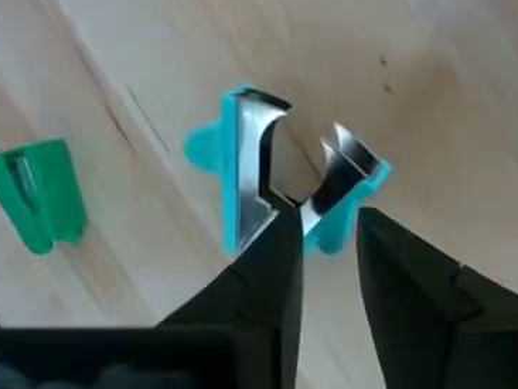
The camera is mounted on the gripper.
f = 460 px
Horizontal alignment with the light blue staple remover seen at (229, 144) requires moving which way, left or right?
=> left
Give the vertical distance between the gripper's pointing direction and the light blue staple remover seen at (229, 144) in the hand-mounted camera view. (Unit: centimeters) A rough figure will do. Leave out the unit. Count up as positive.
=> 2
